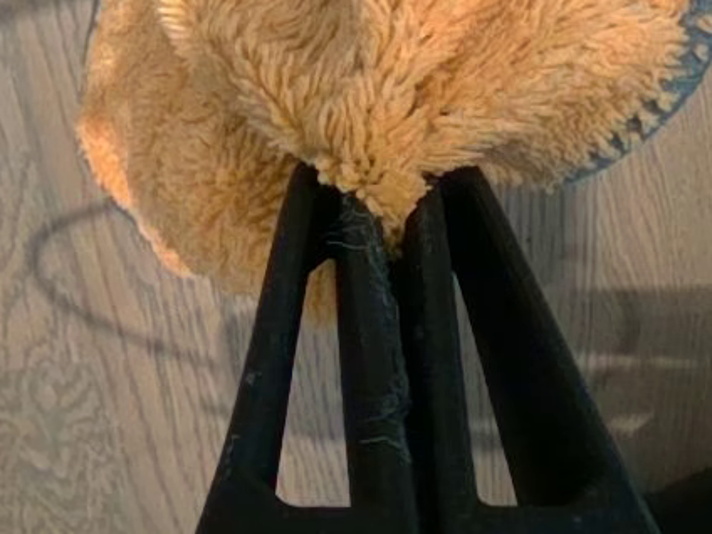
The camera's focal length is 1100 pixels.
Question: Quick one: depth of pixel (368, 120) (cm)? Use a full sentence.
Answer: From the lens, pixel (368, 120) is about 13cm away.

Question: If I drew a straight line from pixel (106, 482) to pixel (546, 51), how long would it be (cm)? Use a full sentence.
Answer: A string stretched from pixel (106, 482) to pixel (546, 51) would measure 51cm.

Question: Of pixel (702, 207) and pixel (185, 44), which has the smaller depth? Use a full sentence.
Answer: Checking pixel (702, 207) against pixel (185, 44), the one with less depth is pixel (185, 44).

